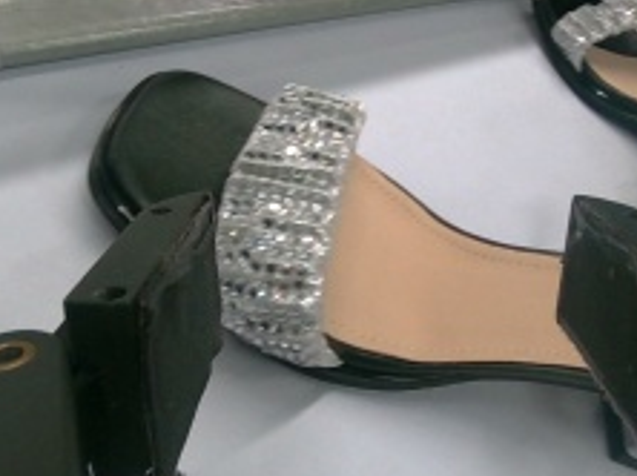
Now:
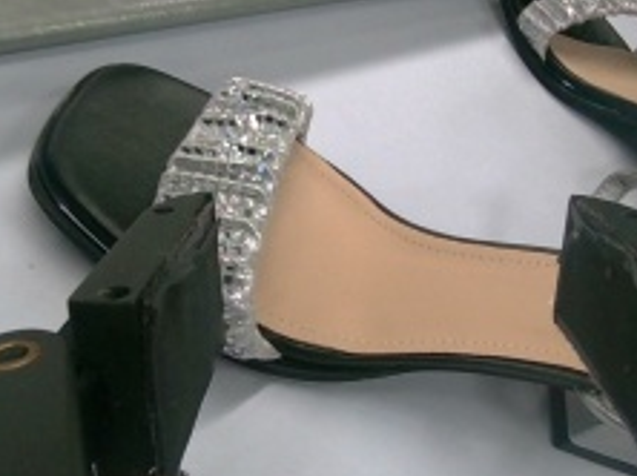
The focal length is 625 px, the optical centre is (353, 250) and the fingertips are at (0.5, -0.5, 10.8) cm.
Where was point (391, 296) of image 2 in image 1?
[451, 304]
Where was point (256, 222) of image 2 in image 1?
[324, 227]
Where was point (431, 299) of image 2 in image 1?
[492, 307]
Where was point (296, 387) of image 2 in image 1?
[356, 395]
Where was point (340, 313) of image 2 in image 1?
[402, 321]
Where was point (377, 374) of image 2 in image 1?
[437, 382]
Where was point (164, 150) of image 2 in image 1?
[221, 155]
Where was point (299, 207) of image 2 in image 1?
[356, 213]
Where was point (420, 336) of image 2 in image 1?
[482, 345]
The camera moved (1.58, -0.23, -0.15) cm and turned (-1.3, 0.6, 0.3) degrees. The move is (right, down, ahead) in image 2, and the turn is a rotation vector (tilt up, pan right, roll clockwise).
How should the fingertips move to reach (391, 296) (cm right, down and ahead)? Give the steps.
Match in image 1: (451, 304)
Lens distortion: small
With the camera's turn undone = (451, 304) rotated by (1.3, -0.6, -0.3) degrees = (444, 289)
Disparity in x = 444 - 391 = 53 px
Pixels from centre = 444 - 353 = 91 px
Depth = (focal length * move right - pixels from centre * move ahead) / disparity = (625 * 1.58 - 91 * (-0.15)) / 53 = (987.5 - (-13.65)) / 53 = 1001.15 / 53 = 18.9 cm
Right of the camera = (x - centre x) * depth / focal length = (391 - 353) * 18.9 / 625 = 1.1 cm
Down from the camera = (y - centre y) * depth / focal length = (296 - 250) * 18.9 / 625 = 1.4 cm
From the fingertips = (right, down, depth) - fingertips = (1.1, 1.4, 18.9) - (0.5, -0.5, 10.8) = (0.6, 1.9, 8.1) cm
Between the fingers? no
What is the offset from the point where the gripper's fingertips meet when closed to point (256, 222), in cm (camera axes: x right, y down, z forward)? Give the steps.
Match in image 1: (324, 227)
Lens distortion: small
With the camera's turn undone = (324, 227) rotated by (1.3, -0.6, -0.3) degrees = (317, 213)
Disparity in x = 317 - 256 = 61 px
Pixels from centre = 317 - 353 = -36 px
Depth = (focal length * move right - pixels from centre * move ahead) / disparity = (625 * 1.58 - (-36) * (-0.15)) / 61 = (987.5 - 5.4) / 61 = 982.1 / 61 = 16.1 cm
Right of the camera = (x - centre x) * depth / focal length = (256 - 353) * 16.1 / 625 = -2.5 cm
Down from the camera = (y - centre y) * depth / focal length = (222 - 250) * 16.1 / 625 = -0.7 cm
From the fingertips = (right, down, depth) - fingertips = (-2.5, -0.7, 16.1) - (0.5, -0.5, 10.8) = (-3.0, -0.2, 5.3) cm
Between the fingers? no
